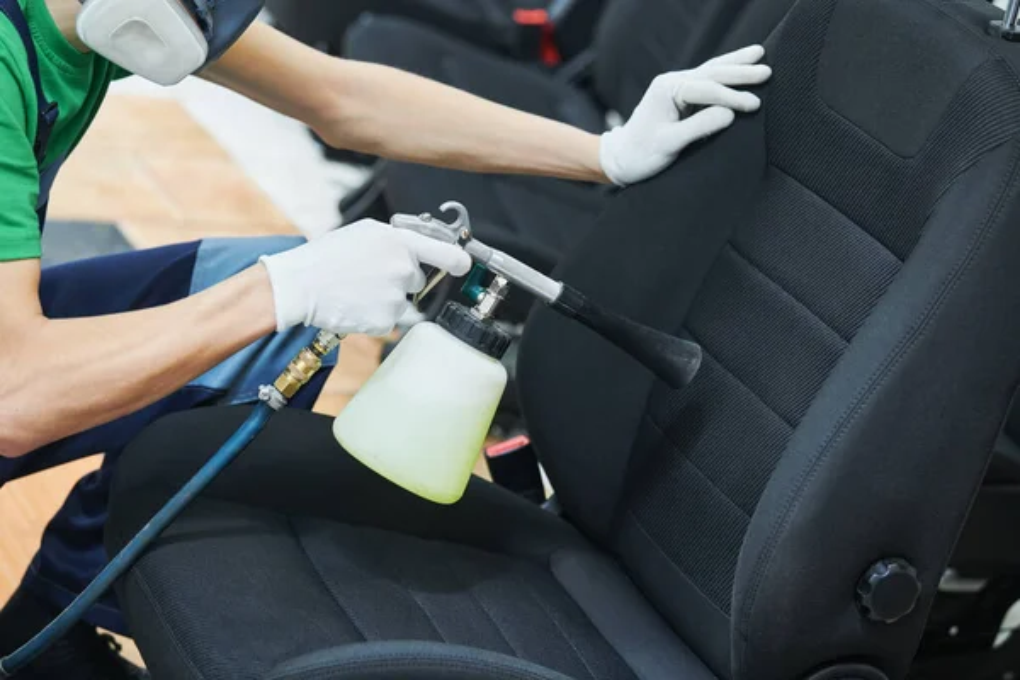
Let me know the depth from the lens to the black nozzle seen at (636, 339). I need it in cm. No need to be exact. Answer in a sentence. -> From where the picture was taken, the black nozzle seen at (636, 339) is about 145 cm away.
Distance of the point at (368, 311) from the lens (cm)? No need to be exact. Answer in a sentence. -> The point at (368, 311) appears at a camera distance of 142 cm.
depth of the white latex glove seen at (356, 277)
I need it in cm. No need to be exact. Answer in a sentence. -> Measured from the camera, the white latex glove seen at (356, 277) is 141 cm away.
